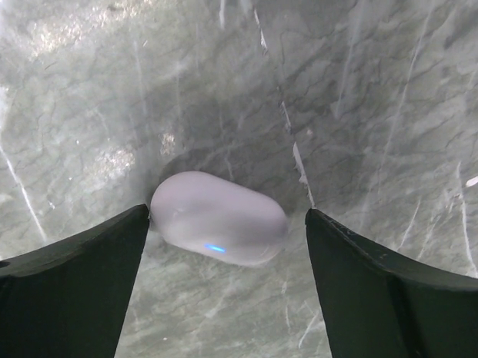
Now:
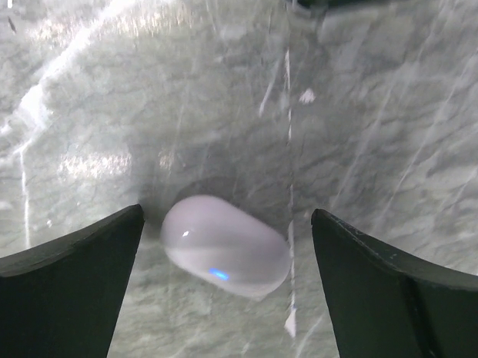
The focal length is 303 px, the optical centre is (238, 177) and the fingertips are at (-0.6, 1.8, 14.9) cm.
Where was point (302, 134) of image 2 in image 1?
[278, 36]
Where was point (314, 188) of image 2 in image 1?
[310, 98]
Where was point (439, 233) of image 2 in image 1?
[475, 114]
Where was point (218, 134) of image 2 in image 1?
[184, 64]
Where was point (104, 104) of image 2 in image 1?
[54, 65]
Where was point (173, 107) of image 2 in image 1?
[126, 47]
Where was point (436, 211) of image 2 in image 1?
[465, 89]
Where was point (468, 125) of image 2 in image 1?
out of view
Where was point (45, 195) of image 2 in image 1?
[37, 178]
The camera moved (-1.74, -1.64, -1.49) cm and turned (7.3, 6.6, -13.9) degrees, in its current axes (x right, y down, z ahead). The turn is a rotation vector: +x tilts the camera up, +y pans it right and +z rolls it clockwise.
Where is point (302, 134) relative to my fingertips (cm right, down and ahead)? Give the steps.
In image 1: (278, 36)
Lens distortion: small
Without the rotation = (278, 36) rotated by (-7.3, -6.6, 13.9) degrees = (268, 90)
Parallax in y = 90 − 134 = -44 px
Pixels from centre = 90 − 177 = -87 px
Depth = (focal length × move down − pixels from centre × move ahead) ÷ parallax = (303 × (-1.64) − (-87) × (-1.49)) ÷ (-44) = (-496.92 − 129.63) ÷ (-44) = -626.55 ÷ (-44) = 14.2 cm
Right of the camera = (x − centre x) × depth ÷ focal length = (302 − 238) × 14.2 ÷ 303 = 3.0 cm
Down from the camera = (y − centre y) × depth ÷ focal length = (134 − 177) × 14.2 ÷ 303 = -2.0 cm
Offset = (right, down, depth) − fingertips = (3.0, -2.0, 14.2) − (-0.6, 1.8, 14.9) = (3.6, -3.8, -0.7) cm
If I closed now, would that point be between the fingertips? no
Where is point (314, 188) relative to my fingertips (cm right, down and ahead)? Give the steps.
In image 1: (310, 98)
Lens distortion: small
Without the rotation = (310, 98) rotated by (-7.3, -6.6, 13.9) degrees = (285, 154)
Parallax in y = 154 − 188 = -34 px
Pixels from centre = 154 − 177 = -23 px
Depth = (focal length × move down − pixels from centre × move ahead) ÷ parallax = (303 × (-1.64) − (-23) × (-1.49)) ÷ (-34) = (-496.92 − 34.27) ÷ (-34) = -531.19 ÷ (-34) = 15.6 cm
Right of the camera = (x − centre x) × depth ÷ focal length = (314 − 238) × 15.6 ÷ 303 = 3.9 cm
Down from the camera = (y − centre y) × depth ÷ focal length = (188 − 177) × 15.6 ÷ 303 = 0.6 cm
Offset = (right, down, depth) − fingertips = (3.9, 0.6, 15.6) − (-0.6, 1.8, 14.9) = (4.5, -1.2, 0.7) cm
If I closed now, would that point be between the fingertips? maybe
